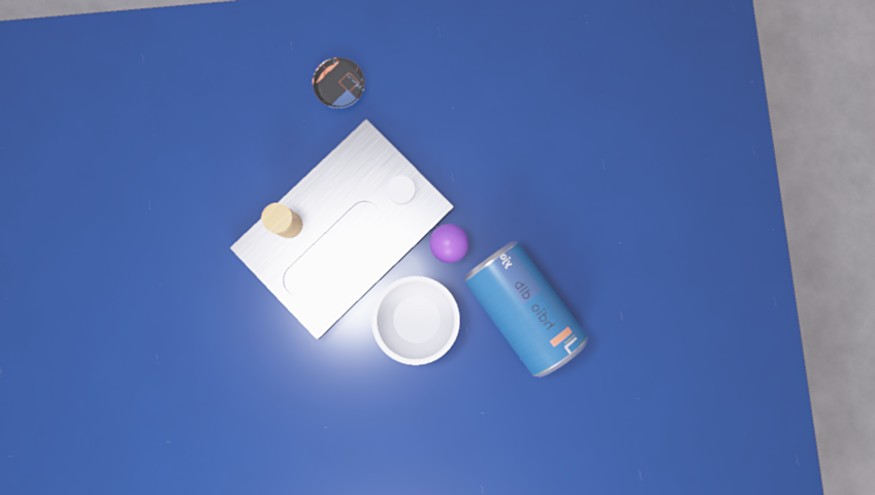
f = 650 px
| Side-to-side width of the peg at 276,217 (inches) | 1.1 |
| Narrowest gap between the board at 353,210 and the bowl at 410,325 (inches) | 0.7 |
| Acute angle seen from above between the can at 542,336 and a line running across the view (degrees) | 54 |
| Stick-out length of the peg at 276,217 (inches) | 2.0 |
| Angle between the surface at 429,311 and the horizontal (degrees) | 0 |
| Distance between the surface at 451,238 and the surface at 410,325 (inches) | 4.0 |
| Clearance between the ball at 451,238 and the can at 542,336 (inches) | 0.6 |
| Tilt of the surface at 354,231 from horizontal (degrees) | 0 |
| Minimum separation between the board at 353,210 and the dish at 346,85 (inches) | 0.9 |
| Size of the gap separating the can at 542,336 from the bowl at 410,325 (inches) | 0.8 |
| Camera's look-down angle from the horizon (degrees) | 84 |
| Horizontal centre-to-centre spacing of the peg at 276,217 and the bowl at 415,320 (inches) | 6.4 |
